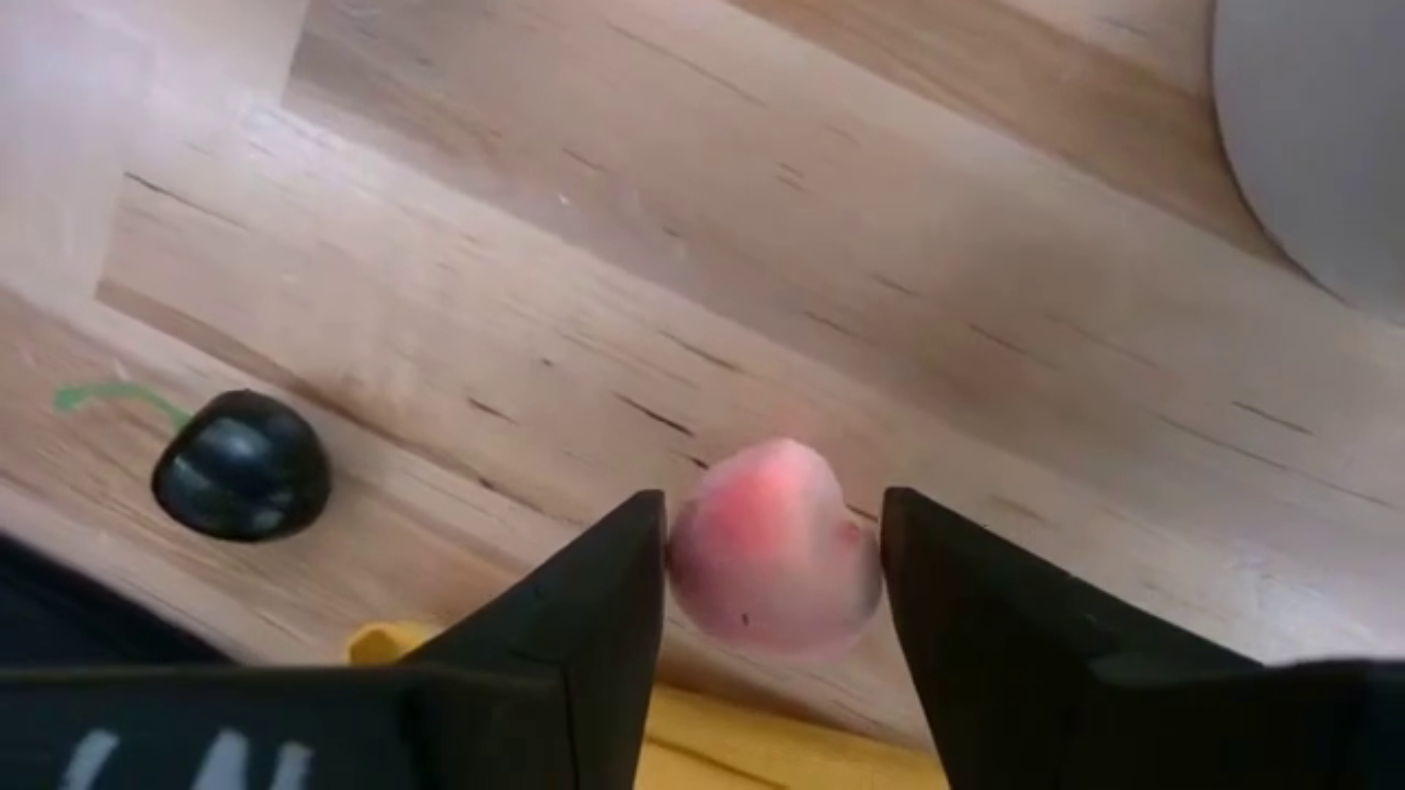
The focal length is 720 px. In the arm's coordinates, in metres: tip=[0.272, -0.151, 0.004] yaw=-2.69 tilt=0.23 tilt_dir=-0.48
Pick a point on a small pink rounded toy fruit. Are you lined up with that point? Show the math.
Small pink rounded toy fruit: pixel (773, 556)
Going straight down, the gripper lands at: (784, 518)
Error right in the picture: about 0.000 m
Error up in the picture: about -0.001 m
Picture right, in the arm's axes = (cos(yaw), sin(yaw)) = (cos(-2.69), sin(-2.69)) = (-0.900, -0.436)
Picture up, in the arm's axes = (-sin(yaw), cos(yaw)) = (0.436, -0.900)
Move = error right * picture right + error up * picture up = 0.000 * (-0.900, -0.436) + (-0.001) * (0.436, -0.900) = (0.000, 0.001) m
New position = tip + move = (0.272, -0.151) + (0.000, 0.001) = (0.272, -0.150) m
Distance to move = sqrt(0.000^2 + 0.001^2) = 0.001 m
Lined up (within 0.02 m)? 0.001 < 0.02, so yes
